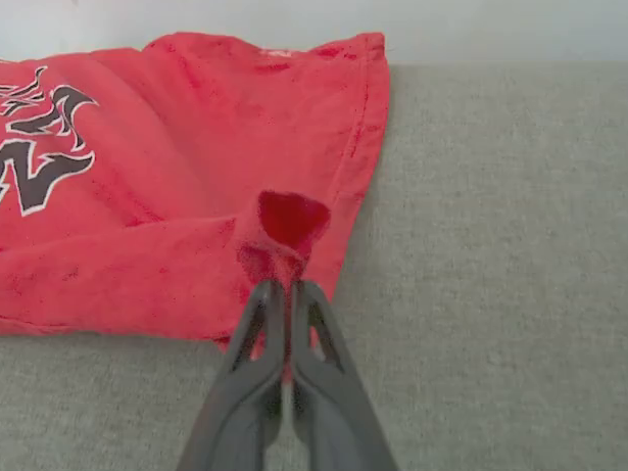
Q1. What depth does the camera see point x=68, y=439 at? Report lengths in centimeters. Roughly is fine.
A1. 17 cm

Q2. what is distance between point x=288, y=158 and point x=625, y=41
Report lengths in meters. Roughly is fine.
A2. 0.33 m

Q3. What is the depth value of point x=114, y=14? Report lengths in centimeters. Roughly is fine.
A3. 44 cm

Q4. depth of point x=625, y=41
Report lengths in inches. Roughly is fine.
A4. 16 in

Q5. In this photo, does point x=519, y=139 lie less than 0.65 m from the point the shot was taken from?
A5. yes

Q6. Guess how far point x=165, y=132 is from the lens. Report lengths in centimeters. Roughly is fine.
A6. 26 cm

